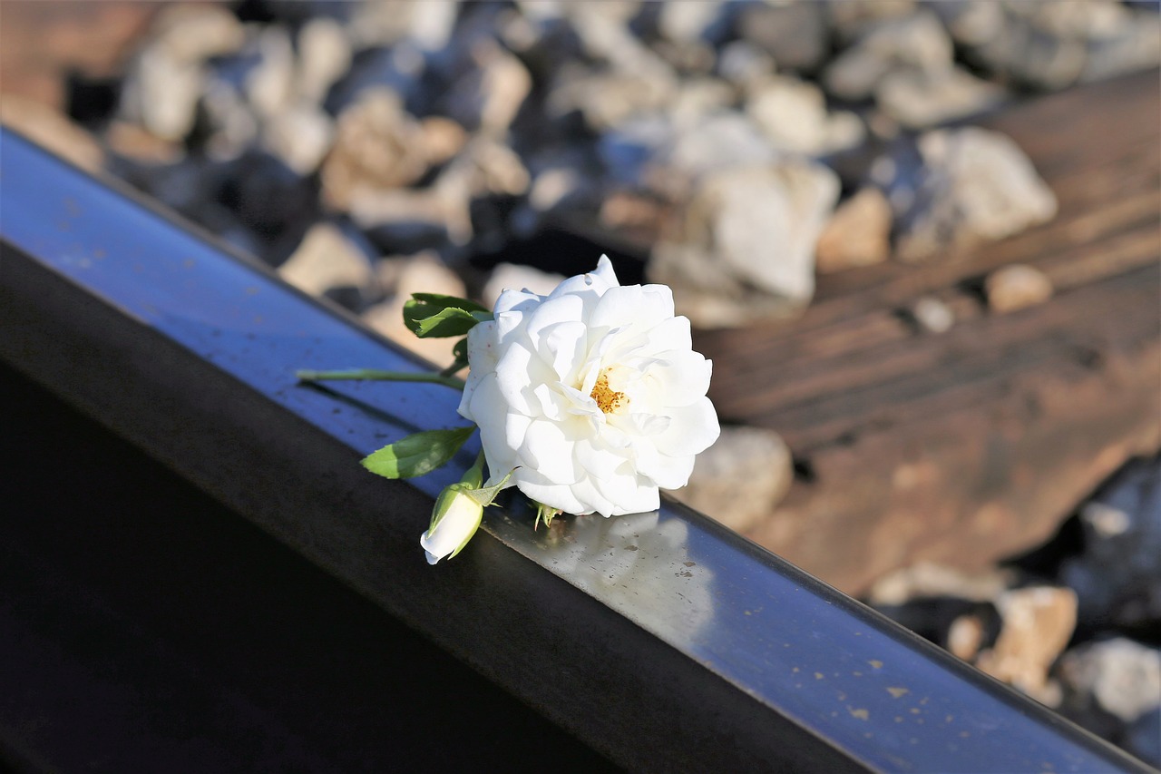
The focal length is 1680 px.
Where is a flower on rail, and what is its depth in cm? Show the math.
Pixel: (555, 402)
Edges: (305, 381), (708, 375)
Span in pixels = √((708 - 305)² + (381 - 375)²) = 403 px
True span ≈ 10.3 cm
Depth = focal length × true span / span in pixels = 1680 × 10.3 / 403 = 42.9 cm
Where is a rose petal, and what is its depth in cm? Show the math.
Pixel: (493, 426)
Edges: (484, 377), (502, 475)
Span in pixels = √((502 - 484)² + (475 - 377)²) = 100 px
True span ≈ 2.5 cm
Depth = focal length × true span / span in pixels = 1680 × 2.5 / 100 = 42.0 cm
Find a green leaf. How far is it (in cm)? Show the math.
Pixel: (417, 454)
Edges: (367, 468), (475, 430)
Span in pixels = √((475 - 367)² + (468 - 430)²) = 114 px
True span ≈ 3.1 cm
Depth = focal length × true span / span in pixels = 1680 × 3.1 / 114 = 45.7 cm
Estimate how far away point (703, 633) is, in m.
0.412
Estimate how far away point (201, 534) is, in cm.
49.5
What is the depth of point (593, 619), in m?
0.415
